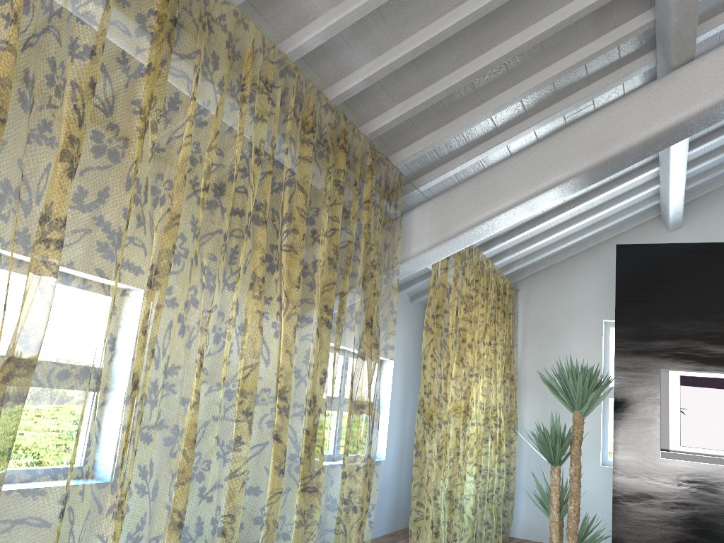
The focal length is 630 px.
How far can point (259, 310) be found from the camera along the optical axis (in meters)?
11.8

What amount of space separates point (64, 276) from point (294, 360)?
2.68 m

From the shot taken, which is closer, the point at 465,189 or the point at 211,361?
the point at 465,189

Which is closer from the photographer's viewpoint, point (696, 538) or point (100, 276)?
point (696, 538)

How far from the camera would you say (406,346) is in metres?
6.33

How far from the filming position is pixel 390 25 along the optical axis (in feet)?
9.62

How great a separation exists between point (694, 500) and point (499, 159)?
2.75m

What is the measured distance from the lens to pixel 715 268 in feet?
15.3

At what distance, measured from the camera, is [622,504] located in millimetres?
4566

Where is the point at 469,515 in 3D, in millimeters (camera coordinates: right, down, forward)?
(2603, 5898, 15137)

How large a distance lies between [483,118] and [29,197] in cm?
516

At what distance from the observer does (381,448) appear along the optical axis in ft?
28.2

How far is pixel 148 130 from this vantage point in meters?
7.16

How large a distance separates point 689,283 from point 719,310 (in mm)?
276

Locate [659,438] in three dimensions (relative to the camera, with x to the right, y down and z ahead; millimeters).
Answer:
(2164, 1212, 4564)

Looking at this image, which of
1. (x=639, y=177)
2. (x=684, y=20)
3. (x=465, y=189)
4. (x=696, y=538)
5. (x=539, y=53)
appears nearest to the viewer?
(x=684, y=20)

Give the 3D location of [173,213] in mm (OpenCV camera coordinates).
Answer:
(-3465, -1073, 11529)

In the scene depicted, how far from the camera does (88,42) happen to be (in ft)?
22.3

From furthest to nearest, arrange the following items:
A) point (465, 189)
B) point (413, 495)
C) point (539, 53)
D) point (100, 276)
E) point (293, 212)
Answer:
point (413, 495) → point (293, 212) → point (100, 276) → point (465, 189) → point (539, 53)

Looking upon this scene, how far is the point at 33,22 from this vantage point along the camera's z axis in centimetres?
482

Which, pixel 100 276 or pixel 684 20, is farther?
pixel 100 276

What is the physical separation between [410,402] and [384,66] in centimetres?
411

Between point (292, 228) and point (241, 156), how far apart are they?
388 cm
